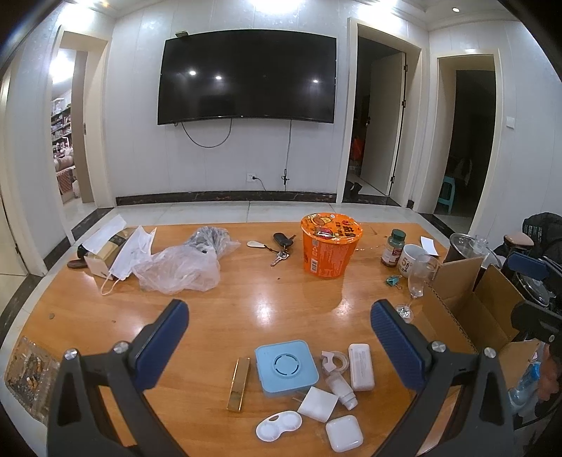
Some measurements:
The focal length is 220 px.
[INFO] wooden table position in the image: (246, 302)
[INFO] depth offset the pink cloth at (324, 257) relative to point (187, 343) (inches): not in the image
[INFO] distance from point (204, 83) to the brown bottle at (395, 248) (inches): 72.6
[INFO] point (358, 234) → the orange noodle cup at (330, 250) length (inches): 3.0
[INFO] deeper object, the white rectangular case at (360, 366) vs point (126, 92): point (126, 92)
